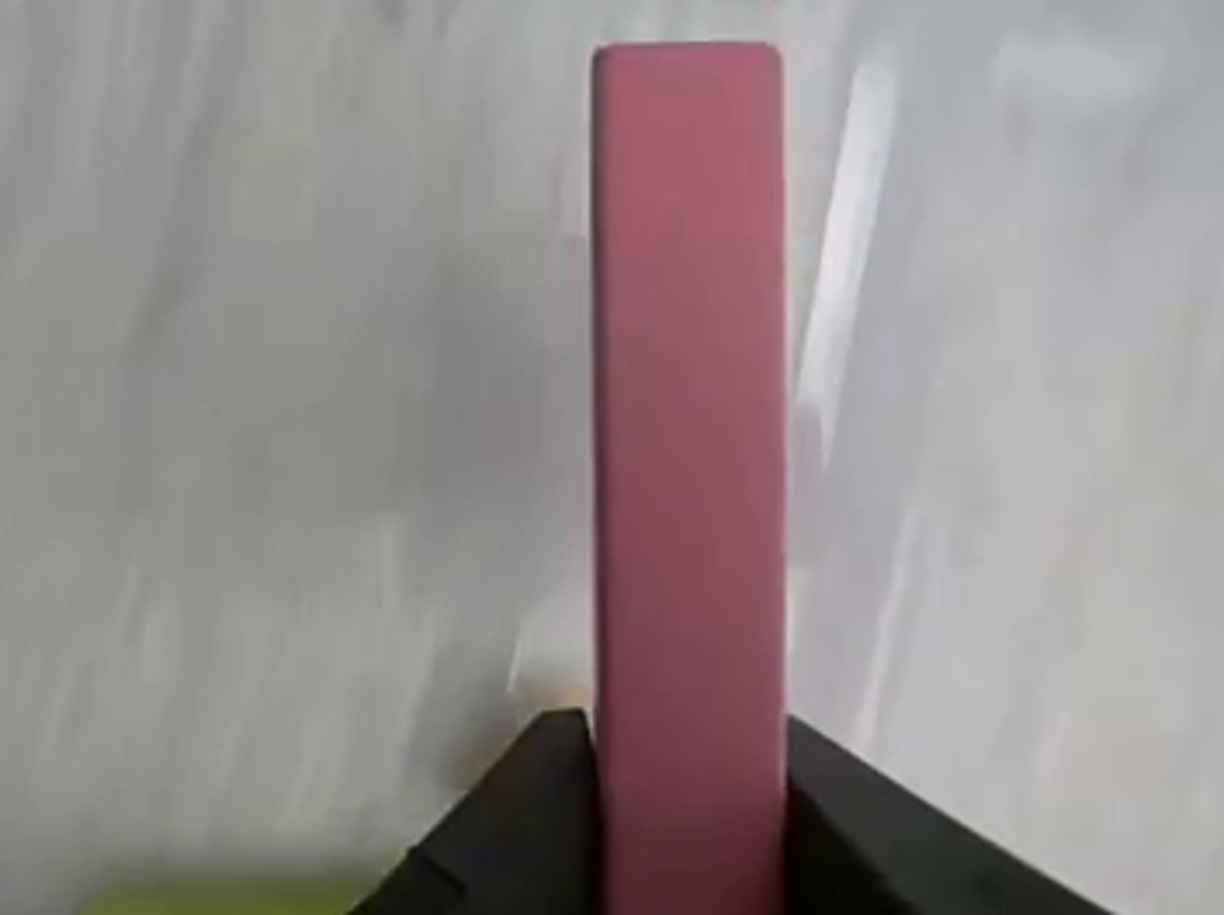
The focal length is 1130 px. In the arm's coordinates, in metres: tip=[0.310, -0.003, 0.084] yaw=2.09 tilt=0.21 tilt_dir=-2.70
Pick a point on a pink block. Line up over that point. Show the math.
Pink block: at (688, 532)
Going straight down, the gripper lands at: (655, 777)
Error right in the image ≈ 0.000 m
Error up in the image ≈ 0.026 m
Image right, in the arm's axes = (cos(yaw), sin(yaw)) = (cos(2.09), sin(2.09)) = (-0.496, 0.868)
Image up, in the arm's axes = (-sin(yaw), cos(yaw)) = (-0.868, -0.496)
Move = error right * image right + error up * image up = 0.000 * (-0.496, 0.868) + 0.026 * (-0.868, -0.496) = (-0.023, -0.013) m
New position = tip + move = (0.310, -0.003) + (-0.023, -0.013) = (0.287, -0.016) m
Length of the move = sqrt((-0.023)^2 + (-0.013)^2) = 0.026 m
Already lined up (within 0.02 m)? 0.026 >= 0.02, so no
